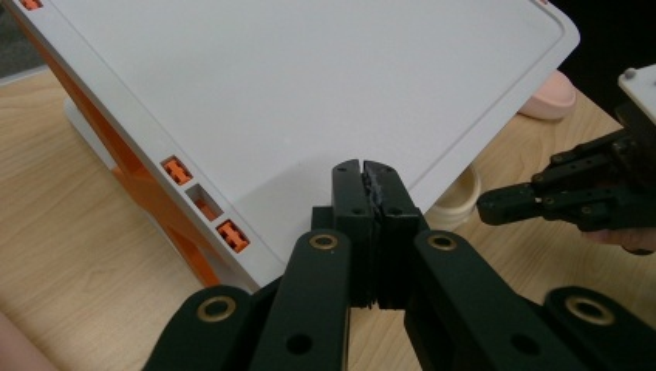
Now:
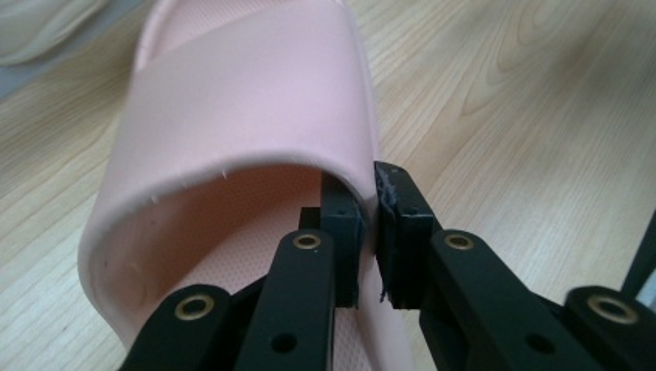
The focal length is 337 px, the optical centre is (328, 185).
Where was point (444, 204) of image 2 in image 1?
out of view
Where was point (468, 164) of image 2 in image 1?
out of view
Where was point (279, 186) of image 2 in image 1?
out of view
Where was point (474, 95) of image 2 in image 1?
hidden
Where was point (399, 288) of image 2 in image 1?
on the gripper
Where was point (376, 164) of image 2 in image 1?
on the gripper
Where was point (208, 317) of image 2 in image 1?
on the gripper
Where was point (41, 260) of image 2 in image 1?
out of view
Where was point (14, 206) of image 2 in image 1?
out of view
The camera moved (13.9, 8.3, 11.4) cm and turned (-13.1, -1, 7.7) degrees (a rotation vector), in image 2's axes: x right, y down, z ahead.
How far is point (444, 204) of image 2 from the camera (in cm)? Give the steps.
Match in image 1: out of view, so can't triangulate
Depth by eye ≈ 17.9 cm
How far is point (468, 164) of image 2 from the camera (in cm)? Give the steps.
Match in image 1: out of view, so can't triangulate
Depth by eye ≈ 18.9 cm
